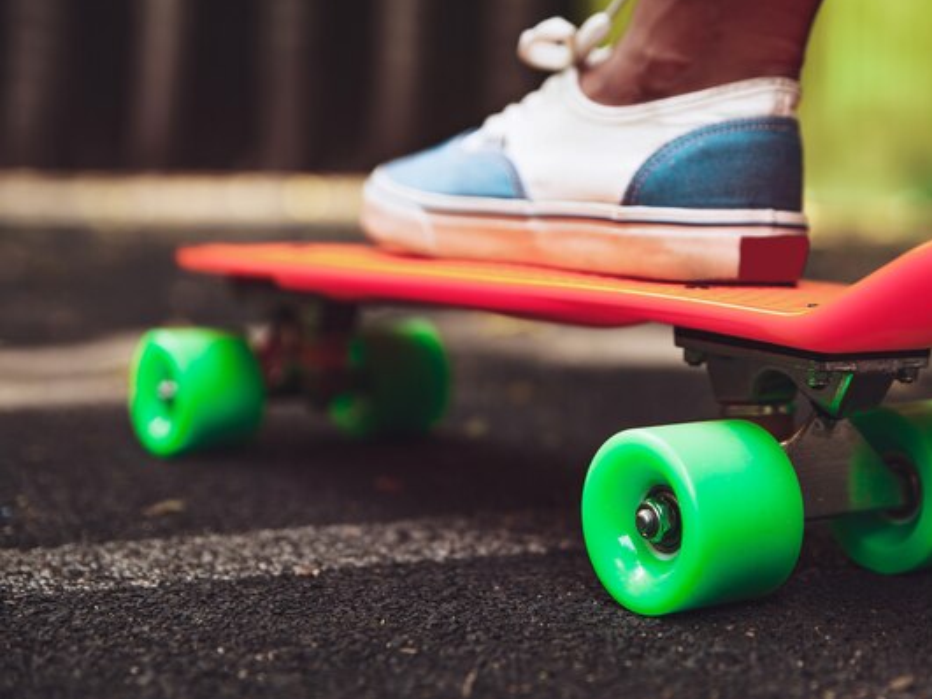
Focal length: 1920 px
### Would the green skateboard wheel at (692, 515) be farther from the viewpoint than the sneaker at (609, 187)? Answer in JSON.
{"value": false}

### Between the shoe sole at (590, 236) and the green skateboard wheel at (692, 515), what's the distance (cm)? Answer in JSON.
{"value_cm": 15.4}

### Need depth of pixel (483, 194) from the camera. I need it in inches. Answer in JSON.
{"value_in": 29.6}

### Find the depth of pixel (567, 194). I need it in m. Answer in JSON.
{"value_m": 0.724}

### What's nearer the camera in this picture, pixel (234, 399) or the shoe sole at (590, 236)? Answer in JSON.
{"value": "shoe sole at (590, 236)"}

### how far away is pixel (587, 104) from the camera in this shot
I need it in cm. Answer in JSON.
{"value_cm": 73.3}

